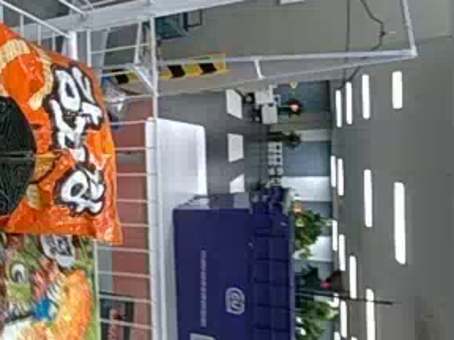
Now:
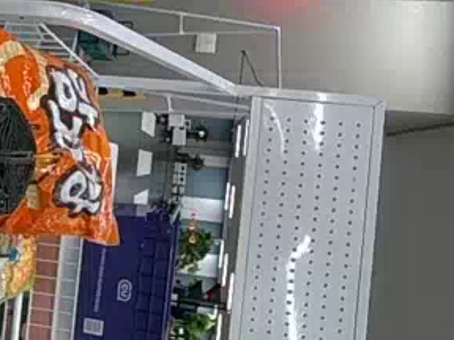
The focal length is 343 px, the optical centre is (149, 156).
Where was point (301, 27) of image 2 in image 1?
out of view
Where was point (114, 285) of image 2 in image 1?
[221, 294]
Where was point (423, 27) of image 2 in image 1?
out of view
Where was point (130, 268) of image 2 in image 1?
[238, 273]
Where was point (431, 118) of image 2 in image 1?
out of view
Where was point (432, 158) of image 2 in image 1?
out of view
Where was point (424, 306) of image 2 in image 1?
out of view
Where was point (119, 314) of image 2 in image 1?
[232, 329]
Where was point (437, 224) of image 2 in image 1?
out of view
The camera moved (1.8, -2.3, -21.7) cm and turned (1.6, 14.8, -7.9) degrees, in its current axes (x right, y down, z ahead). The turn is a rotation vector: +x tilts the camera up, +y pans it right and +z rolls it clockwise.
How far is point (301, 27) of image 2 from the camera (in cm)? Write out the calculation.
Same point in image 1: out of view, so can't triangulate
Estimated depth ~ 212.1 cm
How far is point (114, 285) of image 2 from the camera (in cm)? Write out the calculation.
Same point in image 1: (221, 294)
Lens distortion: small
Without the rotation = (221, 294) rotated by (-1.6, -14.8, 7.9) degrees = (112, 306)
Parallax in y = 306 - 285 = 21 px
Pixels from centre = 306 - 156 = 150 px
Depth = (focal length * move down - pixels from centre * move ahead) / parallax = (343 * (-2.3) - 150 * (-21.7)) / 21 = (-788.9 - (-3255)) / 21 = 2466.1 / 21 = 117.4 cm
